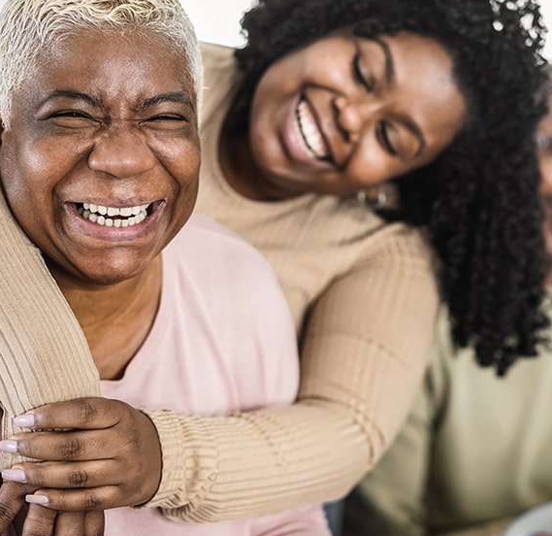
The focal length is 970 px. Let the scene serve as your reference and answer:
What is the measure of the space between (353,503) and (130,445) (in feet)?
3.18

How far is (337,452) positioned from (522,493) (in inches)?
26.4

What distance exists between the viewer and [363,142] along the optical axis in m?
1.27

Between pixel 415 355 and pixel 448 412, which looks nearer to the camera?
pixel 415 355

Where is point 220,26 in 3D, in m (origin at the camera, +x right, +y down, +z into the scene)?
(-0.07, -0.30, 1.21)

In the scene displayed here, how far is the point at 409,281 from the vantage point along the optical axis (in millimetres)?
1373

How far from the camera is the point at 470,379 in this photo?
64.2 inches

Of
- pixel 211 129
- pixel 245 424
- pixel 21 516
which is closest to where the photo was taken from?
pixel 21 516

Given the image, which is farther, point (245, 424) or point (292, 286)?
point (292, 286)

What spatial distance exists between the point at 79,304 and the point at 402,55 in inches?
22.8

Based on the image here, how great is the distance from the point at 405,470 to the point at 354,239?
0.49 m

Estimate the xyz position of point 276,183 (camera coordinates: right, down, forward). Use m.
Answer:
(0.00, -0.11, 1.32)

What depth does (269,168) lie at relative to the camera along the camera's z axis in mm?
1274

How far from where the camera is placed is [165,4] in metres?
0.84

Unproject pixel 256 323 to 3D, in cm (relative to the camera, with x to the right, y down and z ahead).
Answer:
(-2, 6, 110)

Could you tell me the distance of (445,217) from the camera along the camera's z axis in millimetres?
1419

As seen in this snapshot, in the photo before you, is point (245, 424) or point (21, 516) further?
point (245, 424)

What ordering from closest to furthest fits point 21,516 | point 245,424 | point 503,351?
point 21,516
point 245,424
point 503,351

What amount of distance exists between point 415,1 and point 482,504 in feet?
2.88

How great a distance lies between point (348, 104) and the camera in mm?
1259

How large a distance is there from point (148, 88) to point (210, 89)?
1.51ft

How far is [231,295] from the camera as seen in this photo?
42.9 inches

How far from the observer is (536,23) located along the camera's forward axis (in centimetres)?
131
